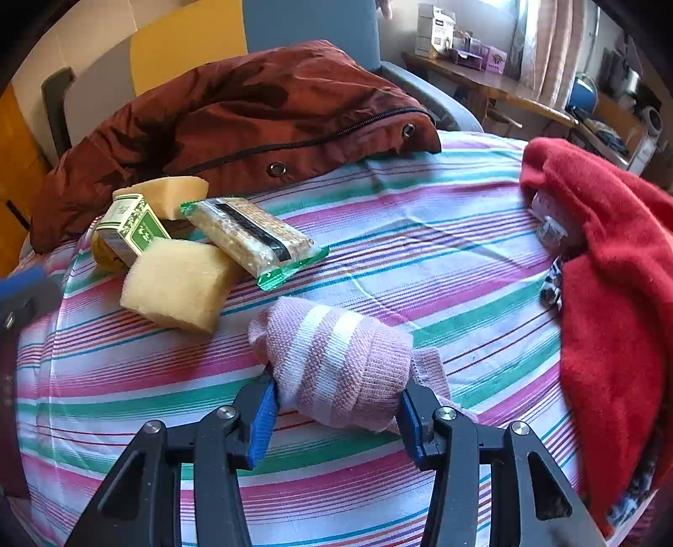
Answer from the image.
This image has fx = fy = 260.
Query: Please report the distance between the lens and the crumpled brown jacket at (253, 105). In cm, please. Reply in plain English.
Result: 18.7 centimeters.
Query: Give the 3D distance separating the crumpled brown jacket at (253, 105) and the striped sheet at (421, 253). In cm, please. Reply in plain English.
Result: I'd say 20.3 centimeters.
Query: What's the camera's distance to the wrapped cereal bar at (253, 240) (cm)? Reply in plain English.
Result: Depth: 14.2 centimeters.
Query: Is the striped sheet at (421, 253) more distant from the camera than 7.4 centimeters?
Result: Yes
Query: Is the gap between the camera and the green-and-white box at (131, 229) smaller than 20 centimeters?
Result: Yes
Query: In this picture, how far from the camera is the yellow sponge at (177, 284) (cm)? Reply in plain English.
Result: Maybe 13.1 centimeters.
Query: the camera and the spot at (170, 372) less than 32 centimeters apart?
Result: Yes
